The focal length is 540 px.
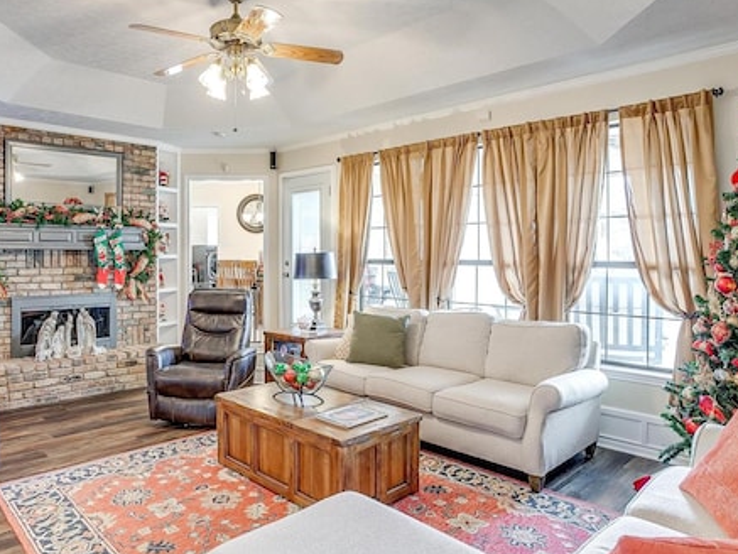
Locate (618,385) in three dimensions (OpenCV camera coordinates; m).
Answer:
(1.80, 0.79, 4.27)

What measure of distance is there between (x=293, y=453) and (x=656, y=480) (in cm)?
171

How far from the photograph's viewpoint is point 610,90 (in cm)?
420

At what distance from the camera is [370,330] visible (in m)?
4.50

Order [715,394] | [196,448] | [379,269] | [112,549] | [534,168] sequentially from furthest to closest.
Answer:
[379,269], [534,168], [196,448], [715,394], [112,549]

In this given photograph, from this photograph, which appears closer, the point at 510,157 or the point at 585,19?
the point at 585,19

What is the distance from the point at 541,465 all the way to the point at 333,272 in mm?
2782

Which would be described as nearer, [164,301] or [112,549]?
[112,549]

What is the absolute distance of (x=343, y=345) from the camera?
466 cm

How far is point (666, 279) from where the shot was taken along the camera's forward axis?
3.94 m

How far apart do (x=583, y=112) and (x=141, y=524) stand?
4.08 metres

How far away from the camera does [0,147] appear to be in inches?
191

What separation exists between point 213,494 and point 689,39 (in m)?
4.03

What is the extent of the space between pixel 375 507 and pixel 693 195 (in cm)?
307

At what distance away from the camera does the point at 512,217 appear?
4600 millimetres

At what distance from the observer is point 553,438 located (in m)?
3.45

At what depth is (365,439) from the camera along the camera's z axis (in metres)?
2.87

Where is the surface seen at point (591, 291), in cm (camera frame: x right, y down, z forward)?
(170, 10, 448)

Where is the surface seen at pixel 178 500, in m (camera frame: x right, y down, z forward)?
(-1.09, 1.27, 3.03)

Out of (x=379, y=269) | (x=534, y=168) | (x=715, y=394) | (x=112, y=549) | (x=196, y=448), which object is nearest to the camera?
(x=112, y=549)

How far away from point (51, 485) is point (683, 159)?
14.8 feet

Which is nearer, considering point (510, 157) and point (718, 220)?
point (718, 220)

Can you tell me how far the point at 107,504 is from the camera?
2950 millimetres
